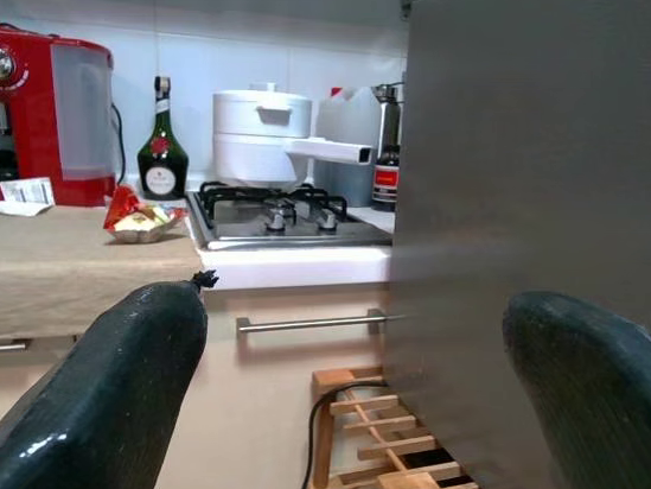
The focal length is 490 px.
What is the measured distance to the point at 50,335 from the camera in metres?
0.527

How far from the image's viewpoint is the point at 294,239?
65.8 cm

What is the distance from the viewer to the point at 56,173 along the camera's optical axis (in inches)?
31.83

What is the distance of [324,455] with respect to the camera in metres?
0.675

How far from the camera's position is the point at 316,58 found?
111.7cm

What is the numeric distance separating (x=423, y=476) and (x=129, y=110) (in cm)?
90.6

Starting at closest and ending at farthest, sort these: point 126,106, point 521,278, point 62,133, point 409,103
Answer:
1. point 521,278
2. point 409,103
3. point 62,133
4. point 126,106

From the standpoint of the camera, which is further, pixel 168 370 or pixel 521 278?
pixel 521 278

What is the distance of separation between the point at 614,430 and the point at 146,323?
7.1 centimetres

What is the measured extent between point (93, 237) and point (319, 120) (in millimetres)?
611

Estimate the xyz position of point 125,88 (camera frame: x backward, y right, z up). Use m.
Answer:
(-1.004, -0.418, 0.325)

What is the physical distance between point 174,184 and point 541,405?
0.959 metres

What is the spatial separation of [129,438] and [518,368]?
0.074m

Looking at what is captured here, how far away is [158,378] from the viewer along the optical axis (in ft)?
0.246

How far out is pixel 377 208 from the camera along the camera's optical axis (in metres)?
1.013

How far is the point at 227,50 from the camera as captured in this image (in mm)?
1051

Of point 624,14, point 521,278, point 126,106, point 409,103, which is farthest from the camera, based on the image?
point 126,106

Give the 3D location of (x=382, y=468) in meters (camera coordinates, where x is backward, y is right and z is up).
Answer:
(-0.525, 0.063, -0.246)

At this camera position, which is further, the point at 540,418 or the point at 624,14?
the point at 624,14

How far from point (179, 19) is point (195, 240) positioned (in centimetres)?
57.7

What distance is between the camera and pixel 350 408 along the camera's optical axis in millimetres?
597

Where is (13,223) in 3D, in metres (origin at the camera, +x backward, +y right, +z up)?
(-0.693, -0.454, 0.030)
